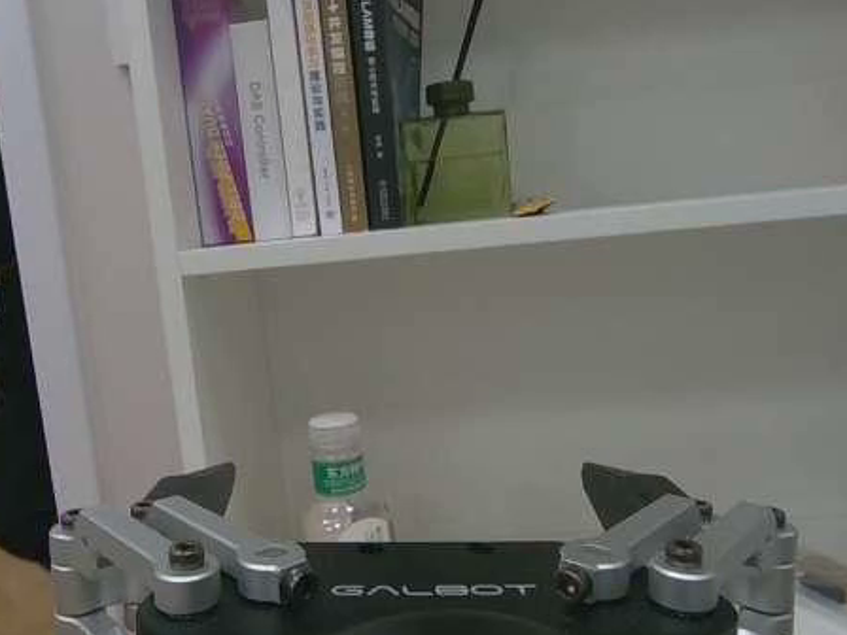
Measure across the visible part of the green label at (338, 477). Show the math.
Real span ≈ 3.8 cm
Opposite edges: (315, 480), (364, 475)
Apparent span = √((364 - 315)² + (480 - 475)²) = 49 px
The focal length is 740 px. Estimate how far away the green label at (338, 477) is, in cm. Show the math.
Distance = focal length × real span / apparent span = 740 × 3.8 / 49 = 57.4 cm
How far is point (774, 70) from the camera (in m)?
0.716
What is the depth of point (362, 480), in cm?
58.4
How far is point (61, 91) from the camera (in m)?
0.783
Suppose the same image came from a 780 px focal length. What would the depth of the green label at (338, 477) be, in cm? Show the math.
Distance = focal length × real span / apparent span = 780 × 3.8 / 49 = 60.5 cm
